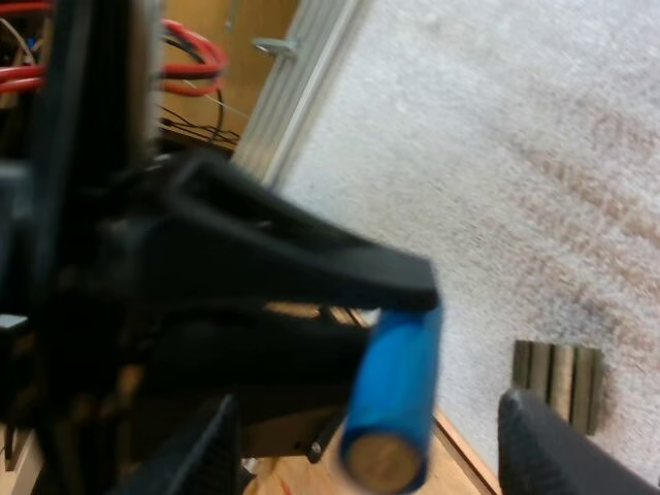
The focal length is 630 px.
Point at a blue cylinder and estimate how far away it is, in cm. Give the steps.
Location: (384, 451)
Edge pixels: (353, 393), (433, 403)
Size in pixels = sqrt((433 - 353)^2 + (403 - 393)^2) = 81 px
Physical size ≈ 1.6 cm
Depth = focal length * physical size / size in pixels = 630 * 1.6 / 81 = 12.4 cm
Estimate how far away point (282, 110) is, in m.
0.567
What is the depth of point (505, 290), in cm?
35.7
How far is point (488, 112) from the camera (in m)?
0.392
